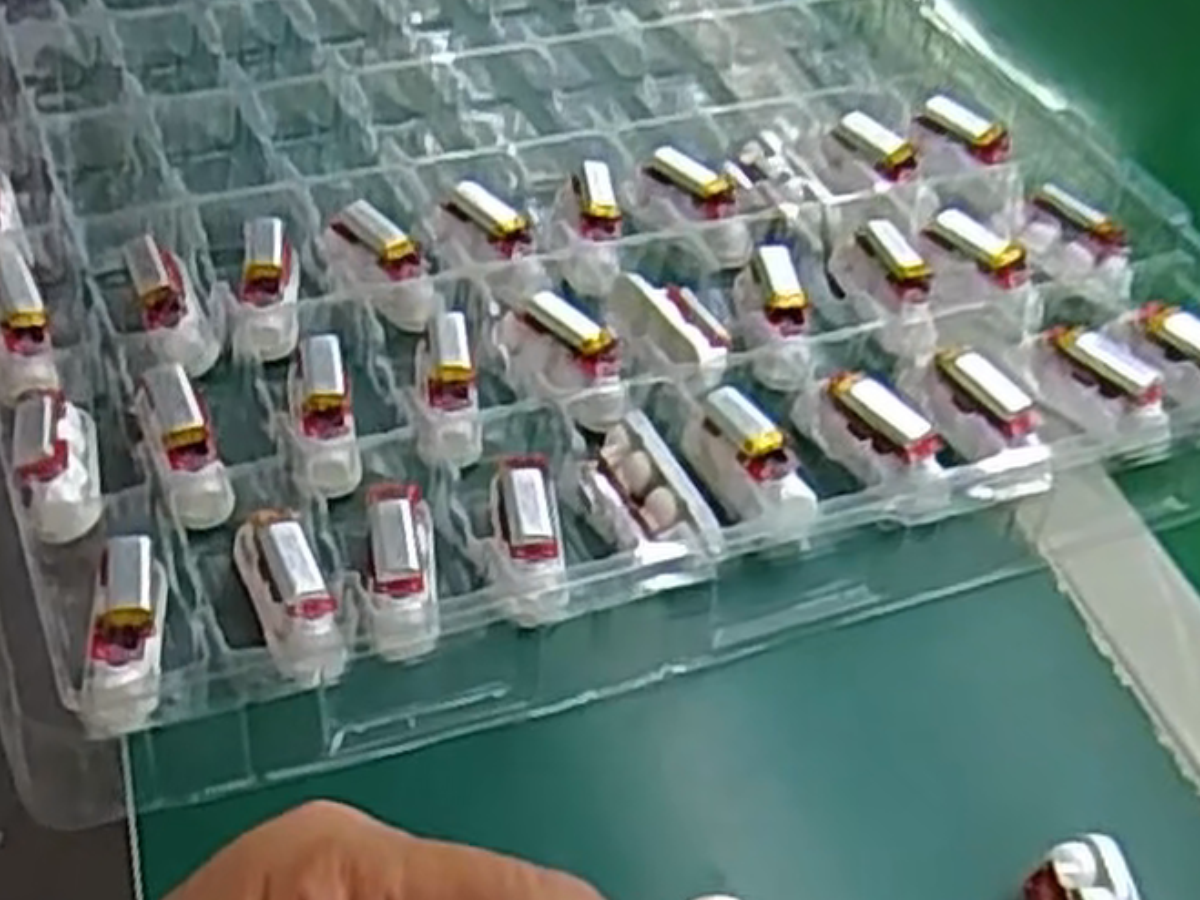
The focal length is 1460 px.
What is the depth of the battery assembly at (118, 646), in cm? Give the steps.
Endpoints: (133, 534), (118, 735)
True size ≈ 5.7 cm
Apparent size = √((133 - 118)² + (735 - 534)²) = 202 px
Distance = focal length × true size / apparent size = 1460 × 5.7 / 202 = 41.2 cm
